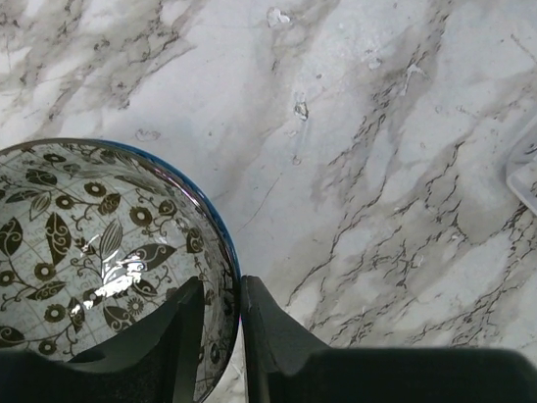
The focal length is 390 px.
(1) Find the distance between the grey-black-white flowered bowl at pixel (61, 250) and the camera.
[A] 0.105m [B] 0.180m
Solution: [B]
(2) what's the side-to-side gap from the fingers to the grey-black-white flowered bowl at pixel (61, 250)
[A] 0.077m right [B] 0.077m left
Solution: [B]
